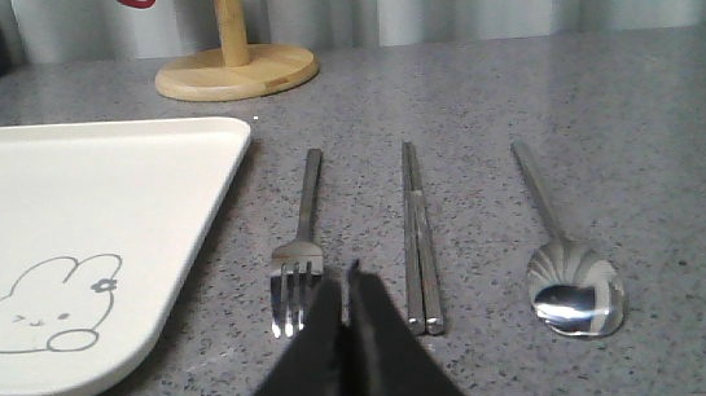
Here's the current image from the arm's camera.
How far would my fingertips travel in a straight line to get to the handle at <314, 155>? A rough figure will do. 30 cm
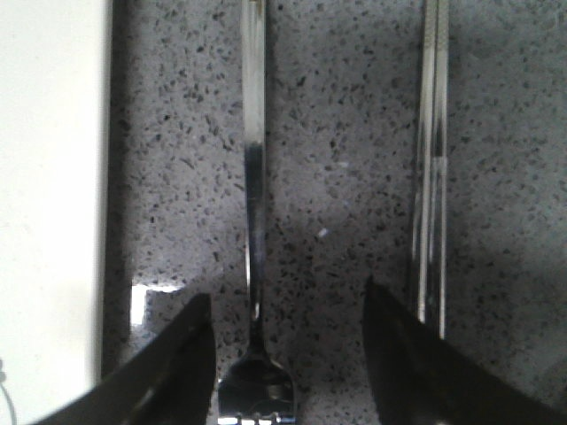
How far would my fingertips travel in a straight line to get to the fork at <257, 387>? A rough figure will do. 3 cm
